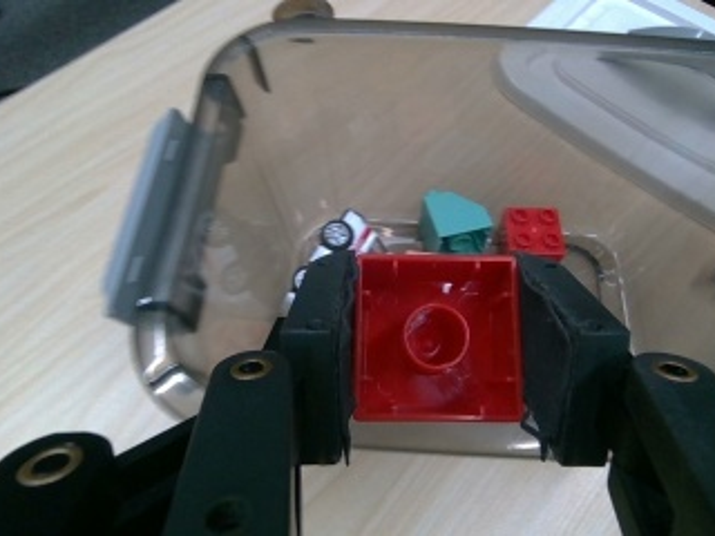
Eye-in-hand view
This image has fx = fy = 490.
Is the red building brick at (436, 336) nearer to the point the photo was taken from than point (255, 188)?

Yes

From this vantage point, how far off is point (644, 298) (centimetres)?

Approximately 27.9 centimetres

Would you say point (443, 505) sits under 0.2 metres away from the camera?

No

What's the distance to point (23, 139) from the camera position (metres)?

Approximately 0.348 metres

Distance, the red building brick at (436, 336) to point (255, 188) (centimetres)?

Approximately 15.1 centimetres

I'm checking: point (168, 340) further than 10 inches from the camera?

No

